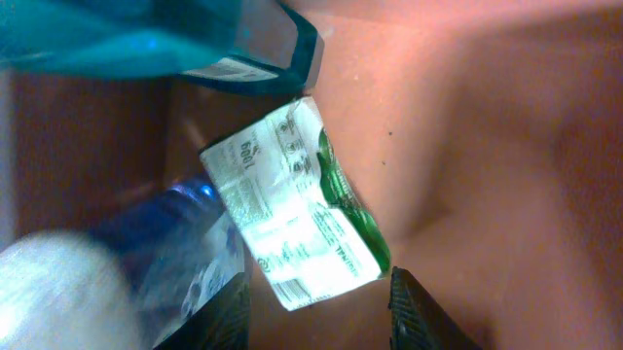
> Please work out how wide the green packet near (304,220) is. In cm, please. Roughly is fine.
5cm
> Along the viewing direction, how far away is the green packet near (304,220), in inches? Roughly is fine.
5in
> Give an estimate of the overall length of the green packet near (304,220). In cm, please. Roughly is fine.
8cm
